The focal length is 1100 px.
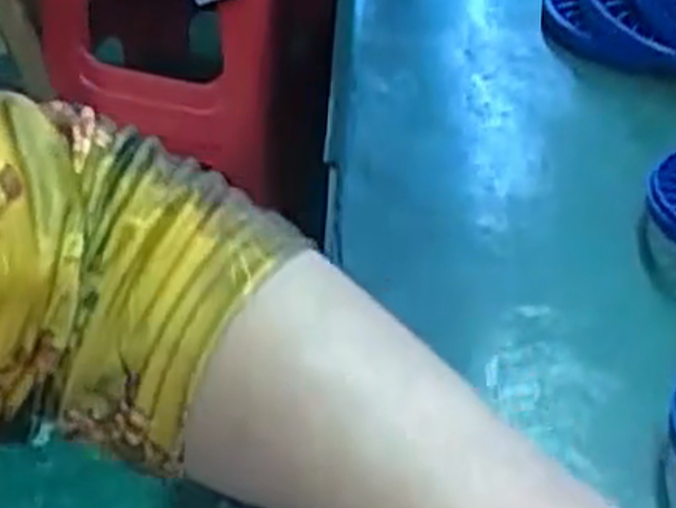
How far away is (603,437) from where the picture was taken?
362 millimetres

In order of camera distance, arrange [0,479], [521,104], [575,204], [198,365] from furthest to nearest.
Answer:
1. [0,479]
2. [521,104]
3. [575,204]
4. [198,365]

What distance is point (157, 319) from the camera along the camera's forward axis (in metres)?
0.29

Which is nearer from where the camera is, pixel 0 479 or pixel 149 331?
pixel 149 331

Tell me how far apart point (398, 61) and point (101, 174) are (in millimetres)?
237

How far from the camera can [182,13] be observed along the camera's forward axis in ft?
4.78

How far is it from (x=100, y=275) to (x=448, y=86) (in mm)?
243

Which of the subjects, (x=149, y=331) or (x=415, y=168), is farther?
(x=415, y=168)

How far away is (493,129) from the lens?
1.568ft

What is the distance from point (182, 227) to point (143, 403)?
48 millimetres

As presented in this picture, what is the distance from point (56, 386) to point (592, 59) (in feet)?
1.03

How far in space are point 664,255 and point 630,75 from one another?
0.12 m

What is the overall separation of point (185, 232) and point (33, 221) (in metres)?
0.04

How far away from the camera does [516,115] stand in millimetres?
486

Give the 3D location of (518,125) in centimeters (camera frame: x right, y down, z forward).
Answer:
(7.9, -5.7, 48.2)

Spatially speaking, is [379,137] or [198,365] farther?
[379,137]

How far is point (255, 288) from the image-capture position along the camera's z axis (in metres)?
0.29

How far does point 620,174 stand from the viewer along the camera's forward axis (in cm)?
44.2

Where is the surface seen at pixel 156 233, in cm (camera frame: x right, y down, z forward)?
(-4.8, -0.5, 29.9)

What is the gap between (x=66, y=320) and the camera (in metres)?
0.30

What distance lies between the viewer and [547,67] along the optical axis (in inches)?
20.38

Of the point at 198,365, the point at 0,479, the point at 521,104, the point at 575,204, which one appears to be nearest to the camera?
the point at 198,365

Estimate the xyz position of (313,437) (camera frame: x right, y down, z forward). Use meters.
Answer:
(-0.006, 0.044, 0.266)
